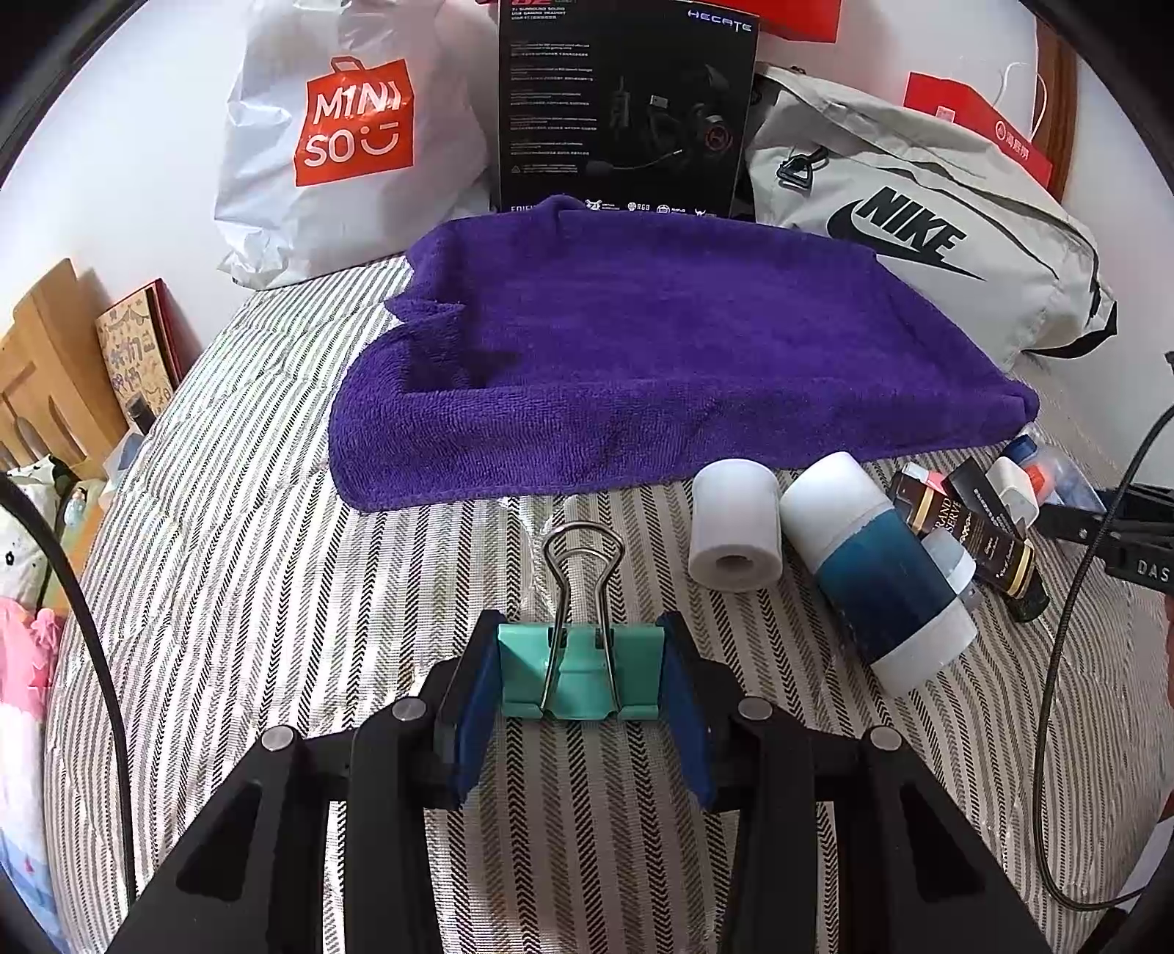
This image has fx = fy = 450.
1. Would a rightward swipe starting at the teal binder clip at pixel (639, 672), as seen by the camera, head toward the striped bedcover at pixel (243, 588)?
no
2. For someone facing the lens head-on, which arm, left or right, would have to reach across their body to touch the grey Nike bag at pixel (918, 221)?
right
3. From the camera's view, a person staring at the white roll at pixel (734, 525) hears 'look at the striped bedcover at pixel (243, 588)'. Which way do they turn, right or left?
left
